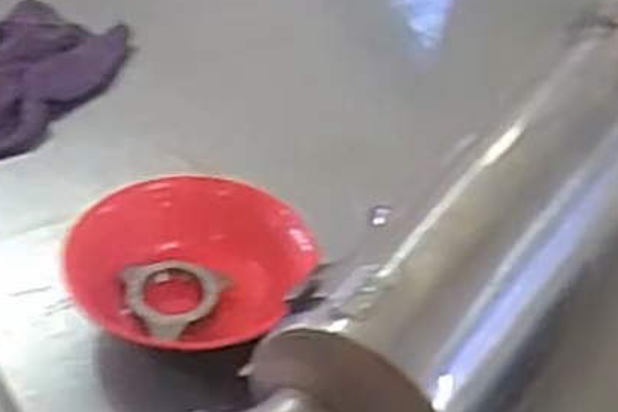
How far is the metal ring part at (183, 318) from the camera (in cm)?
77.0
